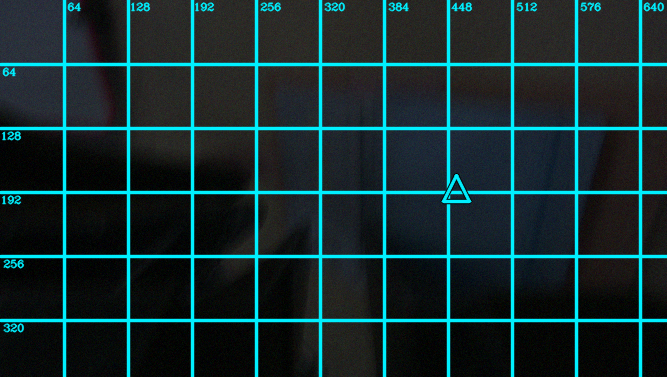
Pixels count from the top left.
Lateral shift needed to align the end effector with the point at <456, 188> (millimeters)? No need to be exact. 39 millimetres to the right
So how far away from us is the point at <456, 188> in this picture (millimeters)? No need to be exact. approx. 110 millimetres
